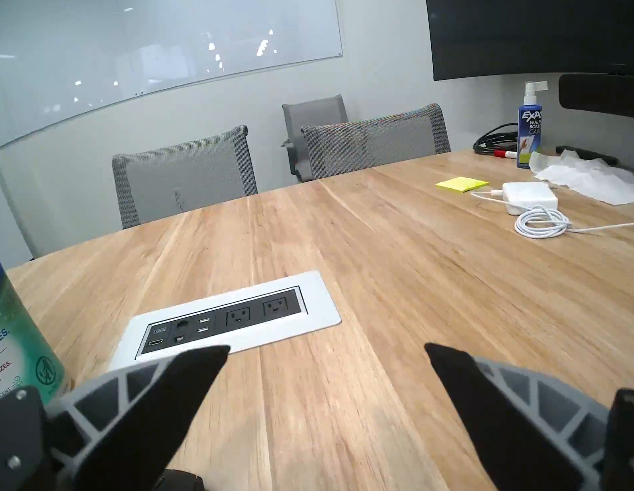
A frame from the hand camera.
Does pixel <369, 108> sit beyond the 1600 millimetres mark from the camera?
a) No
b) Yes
b
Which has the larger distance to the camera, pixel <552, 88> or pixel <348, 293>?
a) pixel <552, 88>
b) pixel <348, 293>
a
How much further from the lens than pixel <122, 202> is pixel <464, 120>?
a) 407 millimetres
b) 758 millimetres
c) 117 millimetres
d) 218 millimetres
d
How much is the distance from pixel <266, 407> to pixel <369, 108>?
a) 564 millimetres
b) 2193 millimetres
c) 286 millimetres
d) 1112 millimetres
b
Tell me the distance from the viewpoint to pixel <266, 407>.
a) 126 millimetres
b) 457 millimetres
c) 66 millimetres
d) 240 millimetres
d
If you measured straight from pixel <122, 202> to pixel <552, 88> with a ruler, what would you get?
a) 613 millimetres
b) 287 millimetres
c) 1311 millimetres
c
